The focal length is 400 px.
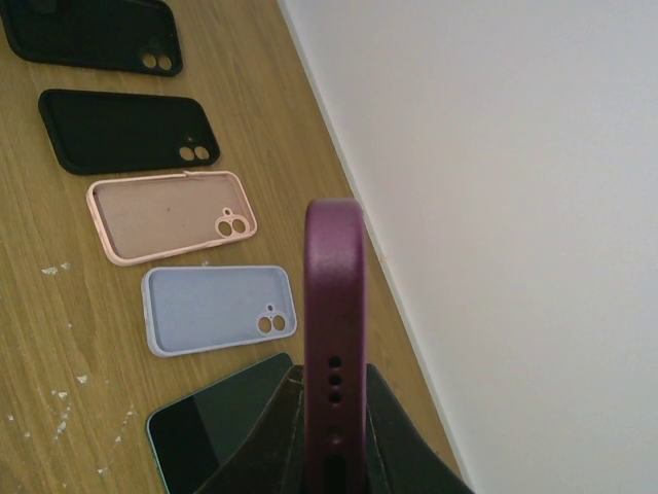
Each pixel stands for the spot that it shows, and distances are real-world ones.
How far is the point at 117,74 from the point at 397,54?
33.6 centimetres

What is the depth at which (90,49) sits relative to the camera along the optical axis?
370 mm

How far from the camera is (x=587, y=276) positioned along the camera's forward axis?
1.394 feet

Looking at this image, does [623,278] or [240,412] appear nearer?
[240,412]

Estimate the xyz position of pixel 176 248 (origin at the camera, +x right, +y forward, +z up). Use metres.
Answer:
(-0.141, 0.367, 0.000)

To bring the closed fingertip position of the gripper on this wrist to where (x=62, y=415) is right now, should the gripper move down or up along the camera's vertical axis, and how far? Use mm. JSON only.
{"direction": "down", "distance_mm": 83}

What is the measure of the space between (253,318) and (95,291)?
0.142 metres

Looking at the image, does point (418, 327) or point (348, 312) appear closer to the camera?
point (348, 312)

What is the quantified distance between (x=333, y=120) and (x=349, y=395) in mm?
589

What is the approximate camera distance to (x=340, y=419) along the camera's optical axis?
64 millimetres

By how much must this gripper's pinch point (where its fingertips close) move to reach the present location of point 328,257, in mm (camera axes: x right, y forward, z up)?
(-1, -33, 31)

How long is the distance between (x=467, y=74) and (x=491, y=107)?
5.1 cm

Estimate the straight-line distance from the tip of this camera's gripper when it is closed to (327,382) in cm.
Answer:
3.4

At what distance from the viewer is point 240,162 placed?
456mm

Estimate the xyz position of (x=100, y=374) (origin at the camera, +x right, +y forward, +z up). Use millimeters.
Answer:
(-173, 299, -94)

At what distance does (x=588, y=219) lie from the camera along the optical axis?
415mm

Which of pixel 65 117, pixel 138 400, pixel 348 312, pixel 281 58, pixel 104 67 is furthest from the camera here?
pixel 281 58

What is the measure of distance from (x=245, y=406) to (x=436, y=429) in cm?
29.8

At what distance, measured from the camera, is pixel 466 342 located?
535mm

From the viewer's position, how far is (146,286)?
32.9 centimetres

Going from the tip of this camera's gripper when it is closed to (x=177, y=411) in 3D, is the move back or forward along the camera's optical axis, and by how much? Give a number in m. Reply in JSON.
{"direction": "forward", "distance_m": 0.225}

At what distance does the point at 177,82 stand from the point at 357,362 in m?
0.453

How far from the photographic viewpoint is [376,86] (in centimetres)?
55.5

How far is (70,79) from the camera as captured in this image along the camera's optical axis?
35.6cm

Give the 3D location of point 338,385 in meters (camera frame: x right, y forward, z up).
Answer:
(0.001, 0.064, -0.022)

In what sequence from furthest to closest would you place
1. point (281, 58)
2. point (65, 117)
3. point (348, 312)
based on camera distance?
point (281, 58) > point (65, 117) > point (348, 312)
